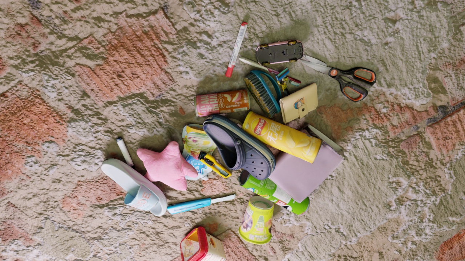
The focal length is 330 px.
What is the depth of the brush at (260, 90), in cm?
89.7
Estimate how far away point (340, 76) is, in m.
0.900
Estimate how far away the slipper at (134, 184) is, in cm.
98.6
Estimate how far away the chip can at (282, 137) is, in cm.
90.9
